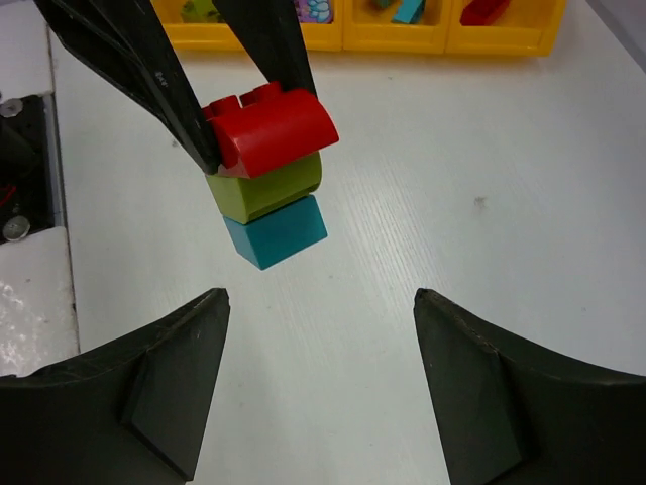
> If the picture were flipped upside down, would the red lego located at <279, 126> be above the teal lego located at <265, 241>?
no
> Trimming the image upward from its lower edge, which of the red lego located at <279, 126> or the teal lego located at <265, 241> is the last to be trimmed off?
the red lego
